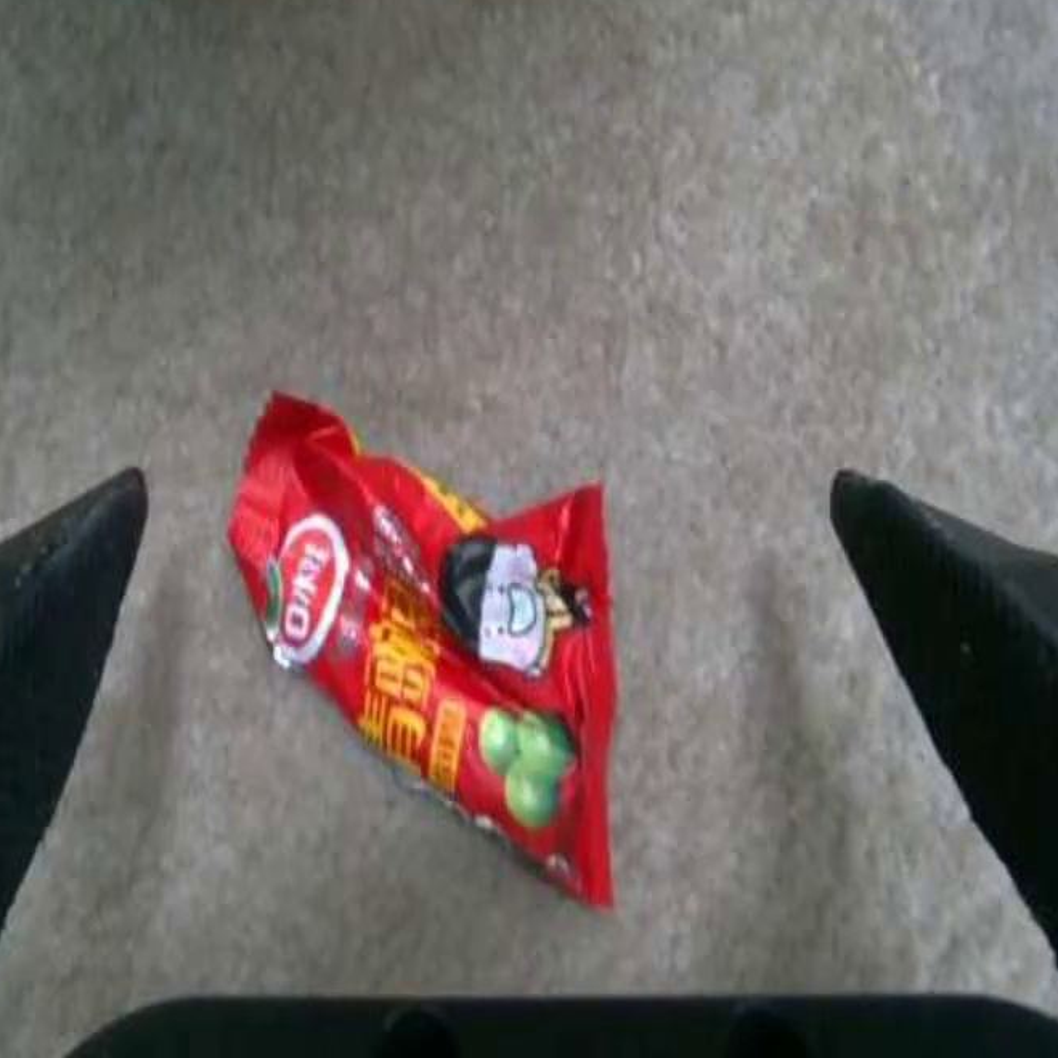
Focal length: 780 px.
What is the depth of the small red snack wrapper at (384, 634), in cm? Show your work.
Real span ≈ 6.5 cm
Opposite edges: (249, 595), (615, 702)
Apparent span = √((615 − 249)² + (702 − 595)²) = 381 px
Distance from the camera = focal length × real span / apparent span = 780 × 6.5 / 381 = 13.3 cm
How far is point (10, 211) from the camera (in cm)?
15.6
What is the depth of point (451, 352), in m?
0.15
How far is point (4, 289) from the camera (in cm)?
15.2
